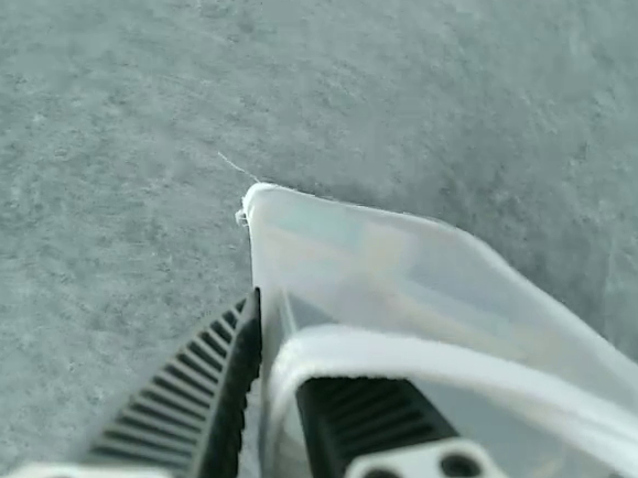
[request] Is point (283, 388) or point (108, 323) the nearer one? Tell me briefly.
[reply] Should be point (283, 388).
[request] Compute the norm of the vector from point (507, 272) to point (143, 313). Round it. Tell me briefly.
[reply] Roughly 23 centimeters.
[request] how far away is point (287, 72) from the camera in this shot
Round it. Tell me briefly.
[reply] Around 34 centimeters.
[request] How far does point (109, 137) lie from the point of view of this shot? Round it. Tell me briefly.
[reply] 32 centimeters.
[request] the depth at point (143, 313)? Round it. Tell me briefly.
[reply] Depth: 30 centimeters.
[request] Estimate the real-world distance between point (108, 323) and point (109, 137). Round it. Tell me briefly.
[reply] Close to 12 centimeters.
